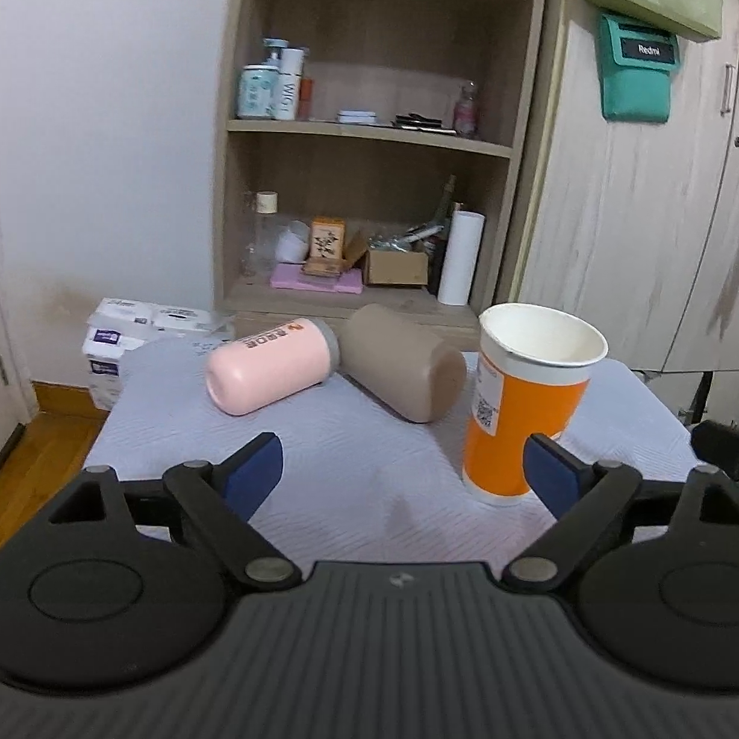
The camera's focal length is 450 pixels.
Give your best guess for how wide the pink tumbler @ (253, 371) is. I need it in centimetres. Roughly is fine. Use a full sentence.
The real width of the pink tumbler @ (253, 371) is roughly 6 centimetres.
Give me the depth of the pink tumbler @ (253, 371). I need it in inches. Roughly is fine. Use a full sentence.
Looking through the camera, the pink tumbler @ (253, 371) is about 14 inches away.
